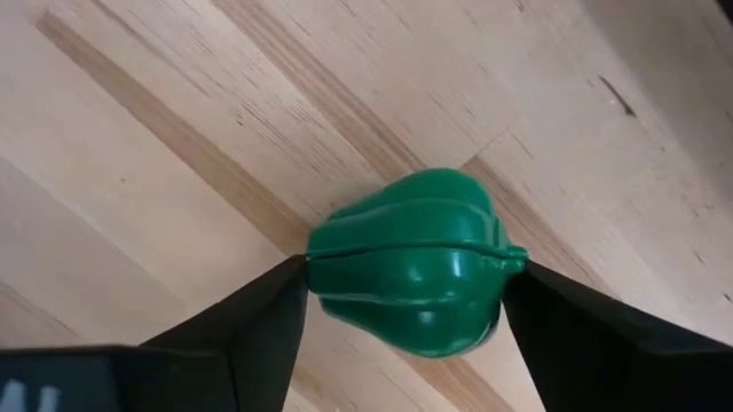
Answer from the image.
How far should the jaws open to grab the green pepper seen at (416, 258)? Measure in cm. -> 4.9 centimetres
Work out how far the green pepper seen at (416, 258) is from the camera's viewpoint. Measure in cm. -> 8.5 centimetres
